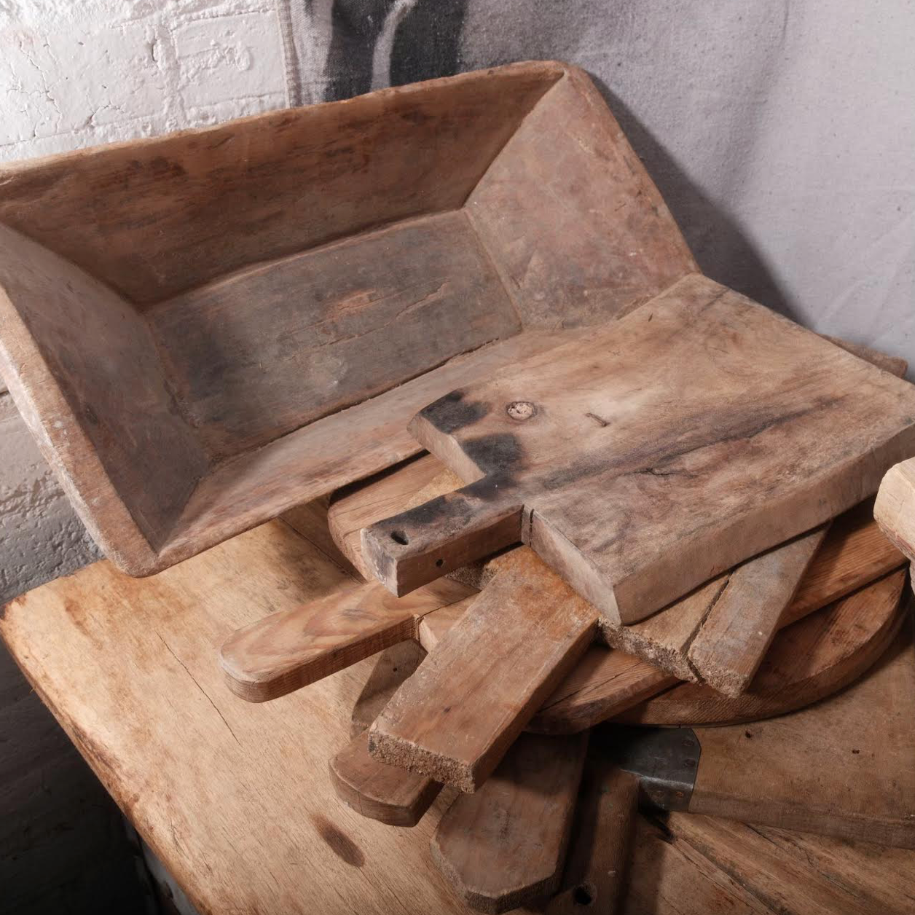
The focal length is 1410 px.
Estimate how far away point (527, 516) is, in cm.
77.2
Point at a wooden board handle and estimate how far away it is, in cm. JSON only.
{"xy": [324, 638], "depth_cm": 76.6}
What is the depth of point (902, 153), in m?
1.054
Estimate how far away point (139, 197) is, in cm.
86.6
